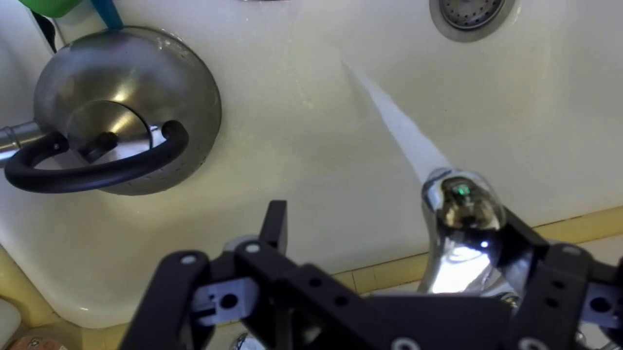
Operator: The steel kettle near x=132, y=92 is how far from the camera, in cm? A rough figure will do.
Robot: 37 centimeters
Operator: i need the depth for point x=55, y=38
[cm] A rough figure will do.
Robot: 42 centimeters
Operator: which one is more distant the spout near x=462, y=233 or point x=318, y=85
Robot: Point x=318, y=85
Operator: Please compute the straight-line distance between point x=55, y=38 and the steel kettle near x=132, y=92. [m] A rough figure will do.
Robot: 0.15 meters
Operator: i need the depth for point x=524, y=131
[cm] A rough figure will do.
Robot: 51 centimeters
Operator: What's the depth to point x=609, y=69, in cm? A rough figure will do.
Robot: 42 centimeters
